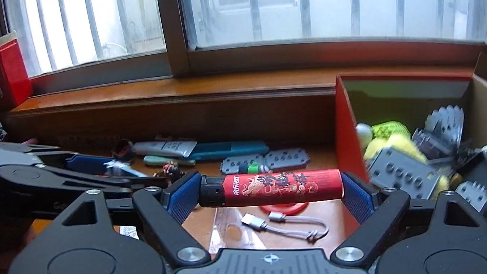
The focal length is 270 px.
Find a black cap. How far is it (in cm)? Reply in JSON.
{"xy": [212, 191], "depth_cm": 11.9}
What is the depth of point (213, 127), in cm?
44.5
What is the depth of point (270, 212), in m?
0.31
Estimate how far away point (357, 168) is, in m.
0.24
